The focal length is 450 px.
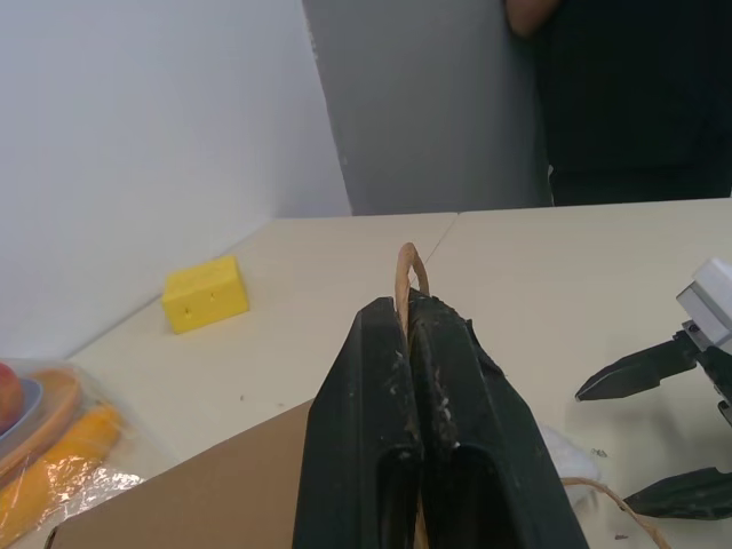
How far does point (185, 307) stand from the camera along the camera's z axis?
585 millimetres

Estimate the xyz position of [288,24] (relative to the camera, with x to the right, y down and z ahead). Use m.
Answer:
(-0.173, -0.487, 0.894)

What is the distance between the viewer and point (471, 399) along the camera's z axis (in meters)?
0.061

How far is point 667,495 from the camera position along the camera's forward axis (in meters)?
0.223

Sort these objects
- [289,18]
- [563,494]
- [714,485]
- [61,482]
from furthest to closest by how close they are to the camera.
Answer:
[289,18] → [61,482] → [714,485] → [563,494]

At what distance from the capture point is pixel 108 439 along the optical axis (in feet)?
1.278

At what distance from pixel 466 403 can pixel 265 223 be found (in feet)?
2.872

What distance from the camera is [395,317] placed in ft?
0.256

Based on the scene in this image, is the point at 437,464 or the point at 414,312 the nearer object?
the point at 437,464

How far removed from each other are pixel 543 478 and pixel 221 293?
22.88 inches

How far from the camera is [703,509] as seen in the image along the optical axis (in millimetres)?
215

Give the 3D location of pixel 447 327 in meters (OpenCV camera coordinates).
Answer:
(0.012, 0.010, 0.075)

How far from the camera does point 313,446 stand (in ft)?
0.199

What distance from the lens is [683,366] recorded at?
0.849 feet

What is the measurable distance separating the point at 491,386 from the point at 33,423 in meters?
0.451

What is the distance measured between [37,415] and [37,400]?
0.024m

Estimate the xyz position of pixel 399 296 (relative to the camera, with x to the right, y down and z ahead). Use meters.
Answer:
(0.005, 0.006, 0.092)

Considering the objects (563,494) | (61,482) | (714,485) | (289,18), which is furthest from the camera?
(289,18)

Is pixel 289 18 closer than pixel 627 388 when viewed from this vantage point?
No

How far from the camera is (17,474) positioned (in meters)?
0.341

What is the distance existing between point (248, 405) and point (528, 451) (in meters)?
0.414

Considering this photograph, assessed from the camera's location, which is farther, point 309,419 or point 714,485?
point 714,485
